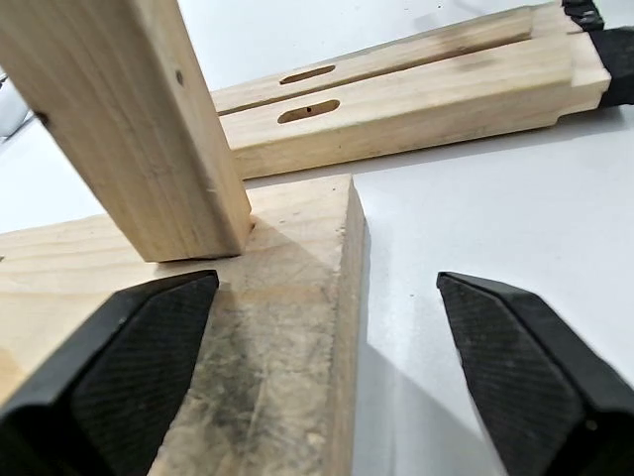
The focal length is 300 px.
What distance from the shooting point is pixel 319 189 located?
0.368 feet

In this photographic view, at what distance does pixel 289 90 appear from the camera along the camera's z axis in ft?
0.582

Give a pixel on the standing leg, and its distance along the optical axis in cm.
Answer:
(140,120), 7.0 cm

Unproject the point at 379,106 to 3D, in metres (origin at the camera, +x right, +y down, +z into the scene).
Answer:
(0.027, -0.074, 0.145)

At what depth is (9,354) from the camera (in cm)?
9.8

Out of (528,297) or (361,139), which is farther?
(361,139)

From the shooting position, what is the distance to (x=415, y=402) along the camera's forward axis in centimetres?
8.8

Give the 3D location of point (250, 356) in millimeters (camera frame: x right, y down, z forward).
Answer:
(-19, 25, 77)

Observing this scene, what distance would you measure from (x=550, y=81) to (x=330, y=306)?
5.17 inches

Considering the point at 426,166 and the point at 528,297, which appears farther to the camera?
the point at 426,166

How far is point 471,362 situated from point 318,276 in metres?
0.046

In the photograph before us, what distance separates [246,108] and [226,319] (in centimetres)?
14.8

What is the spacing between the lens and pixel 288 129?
6.15 inches

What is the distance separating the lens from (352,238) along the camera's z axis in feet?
0.333

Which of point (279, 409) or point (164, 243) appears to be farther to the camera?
point (164, 243)

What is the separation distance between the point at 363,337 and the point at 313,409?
0.045 metres

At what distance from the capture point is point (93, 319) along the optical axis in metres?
0.061

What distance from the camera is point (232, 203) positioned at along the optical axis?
0.097 metres
